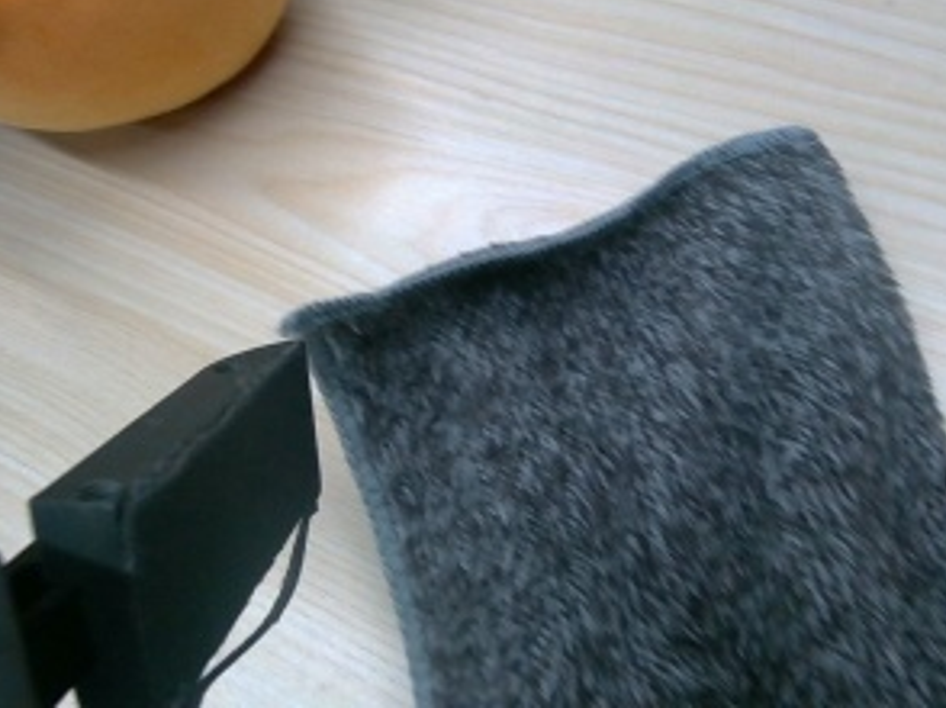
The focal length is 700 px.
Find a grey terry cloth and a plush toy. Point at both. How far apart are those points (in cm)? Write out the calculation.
Grey terry cloth: at (629, 394), depth ≈ 15.6 cm
Plush toy: at (65, 33), depth ≈ 18.2 cm
Offset across the image ≈ 17.2 cm
Depth offset = 18.2 - 15.6 = 2.6 cm
Straight-line distance = √(offset across the image² + depth offset²) = √(17.2² + 2.6²) = 17.4 cm
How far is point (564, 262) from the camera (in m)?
0.167
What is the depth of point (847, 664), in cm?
12.2
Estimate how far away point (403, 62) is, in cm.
24.0
